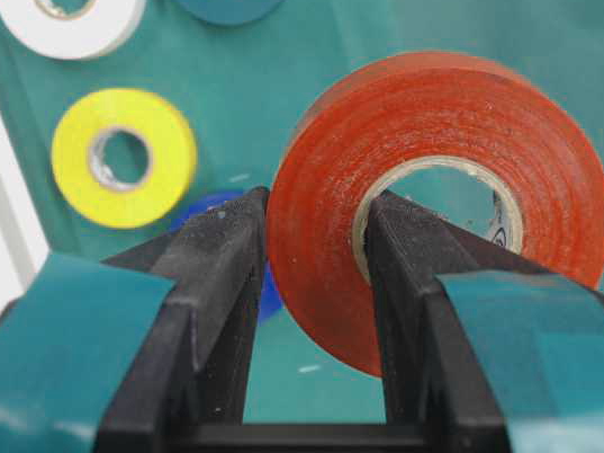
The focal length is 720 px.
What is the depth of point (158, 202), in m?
0.39
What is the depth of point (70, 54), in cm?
38.3
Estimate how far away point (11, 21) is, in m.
0.38
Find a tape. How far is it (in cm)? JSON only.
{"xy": [116, 204], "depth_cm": 39.1}
